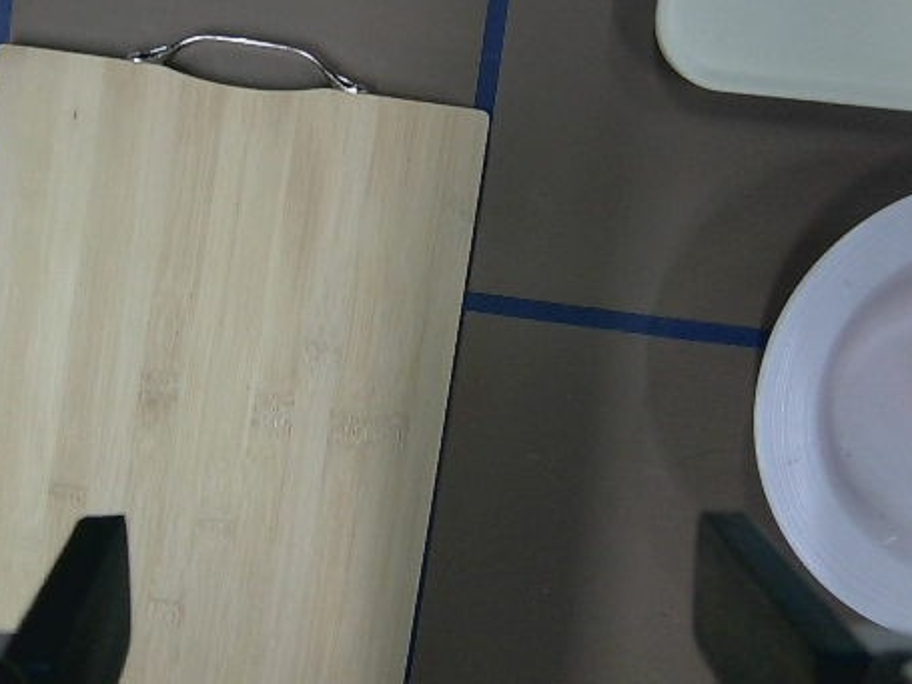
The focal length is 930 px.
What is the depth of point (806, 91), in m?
0.444
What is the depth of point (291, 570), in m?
0.471
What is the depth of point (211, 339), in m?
0.464
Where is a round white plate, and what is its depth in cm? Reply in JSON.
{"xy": [862, 458], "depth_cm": 45.0}
